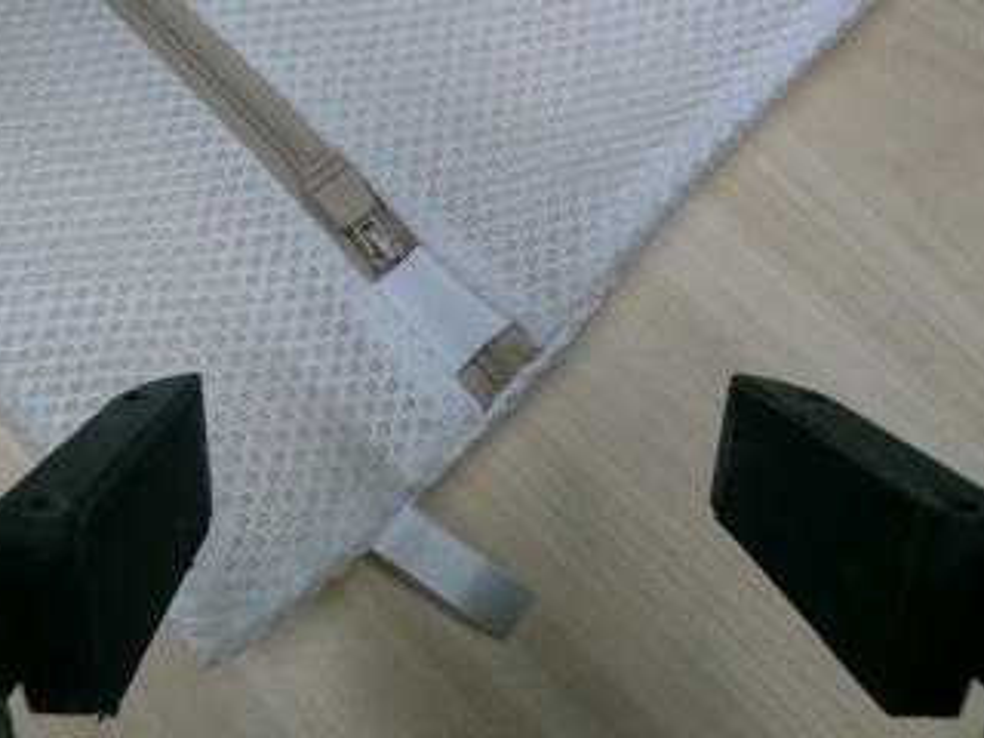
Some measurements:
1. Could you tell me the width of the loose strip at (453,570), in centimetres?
Approximately 1.2 cm
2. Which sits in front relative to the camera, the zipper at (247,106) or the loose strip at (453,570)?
The loose strip
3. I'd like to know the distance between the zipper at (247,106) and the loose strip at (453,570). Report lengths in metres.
Approximately 0.109 m
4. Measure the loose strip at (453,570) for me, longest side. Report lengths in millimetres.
Approximately 31 mm
